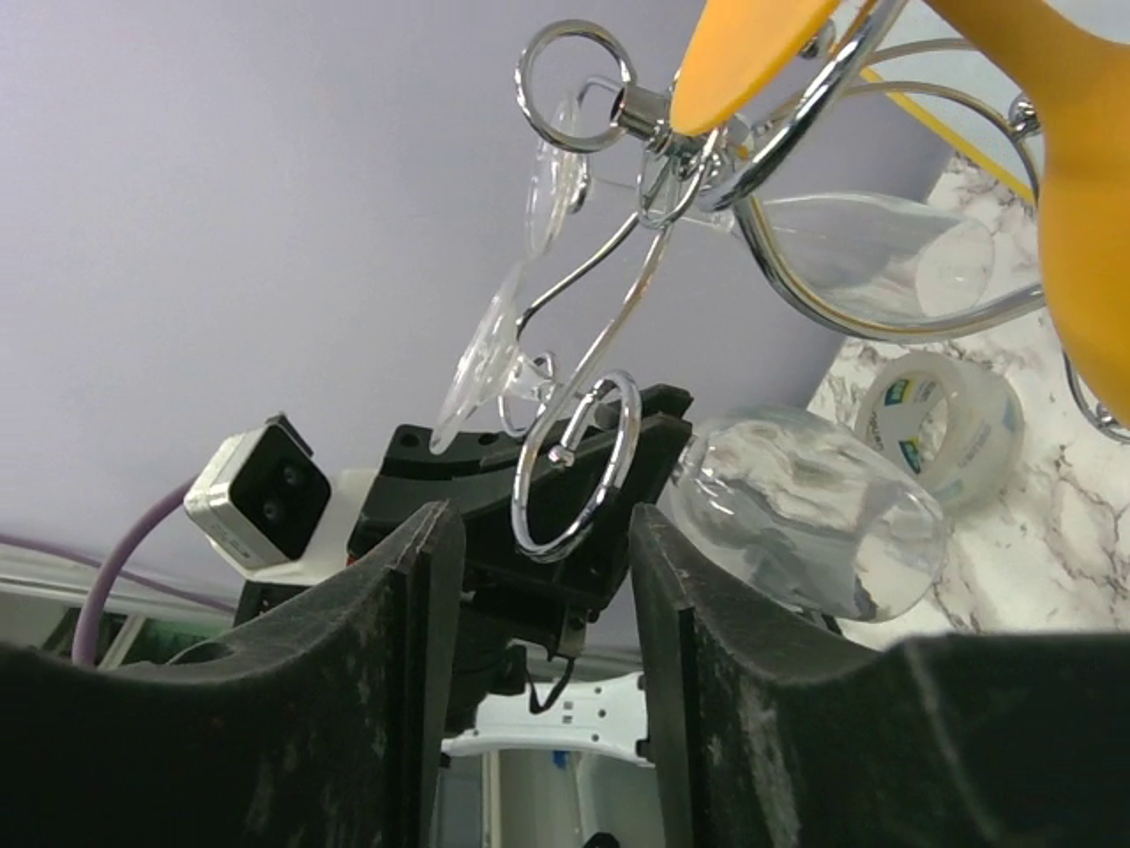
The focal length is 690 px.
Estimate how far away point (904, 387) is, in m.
0.499
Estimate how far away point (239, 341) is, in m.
0.636
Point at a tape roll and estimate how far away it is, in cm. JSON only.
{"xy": [959, 451], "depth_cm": 43.9}
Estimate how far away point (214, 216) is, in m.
0.576
